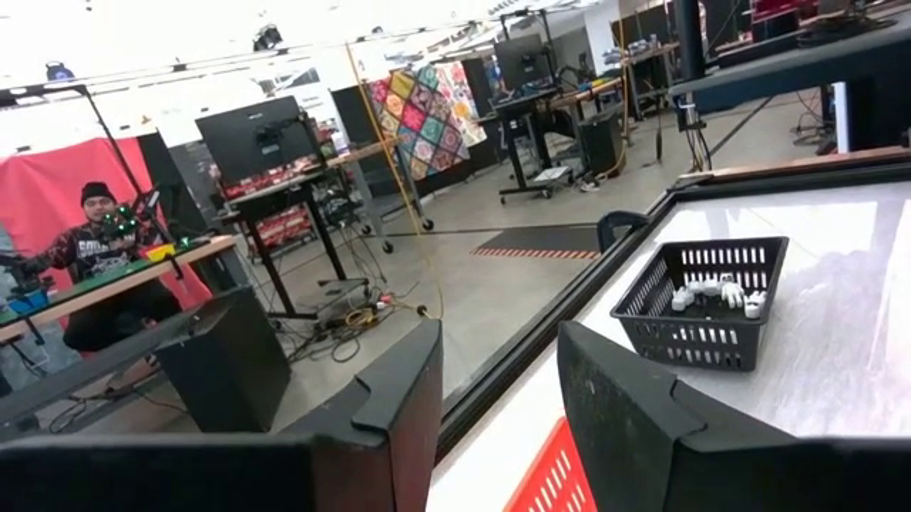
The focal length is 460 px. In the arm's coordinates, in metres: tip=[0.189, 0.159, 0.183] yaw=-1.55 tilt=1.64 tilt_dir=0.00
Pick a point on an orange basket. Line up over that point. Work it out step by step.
Orange basket: pixel (551, 489)
Going straight down, the gripper lands: below the image
Error right in the image ≈ -0.006 m
Error up in the image ≈ 0.110 m
Image right, in the arm's axes = (cos(yaw), sin(yaw)) = (cos(-1.55), sin(-1.55)) = (0.021, -1.000)
Image up, in the arm's axes = (-sin(yaw), cos(yaw)) = (1.000, 0.021)
Move = error right × image right + error up × image up = -0.006 × (0.021, -1.000) + 0.110 × (1.000, 0.021) = (0.110, 0.008) m
New position = tip + move = (0.189, 0.159) + (0.110, 0.008) = (0.299, 0.167) m
Distance to move = √(0.110² + 0.008²) = 0.110 m
Already lined up (within 0.02 m)? 0.110 ≥ 0.02, so no
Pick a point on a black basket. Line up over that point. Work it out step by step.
Black basket: pixel (706, 336)
Going straight down, the gripper lands: below the image
Error right in the image ≈ 0.134 m
Error up in the image ≈ 0.214 m
Image right, in the arm's axes = (cos(yaw), sin(yaw)) = (cos(-1.55), sin(-1.55)) = (0.021, -1.000)
Image up, in the arm's axes = (-sin(yaw), cos(yaw)) = (1.000, 0.021)
Move = error right × image right + error up × image up = 0.134 × (0.021, -1.000) + 0.214 × (1.000, 0.021) = (0.217, -0.130) m
New position = tip + move = (0.189, 0.159) + (0.217, -0.130) = (0.406, 0.029) m
Distance to move = √(0.217² + (-0.130)²) = 0.253 m
Already lined up (within 0.02 m)? 0.253 ≥ 0.02, so no
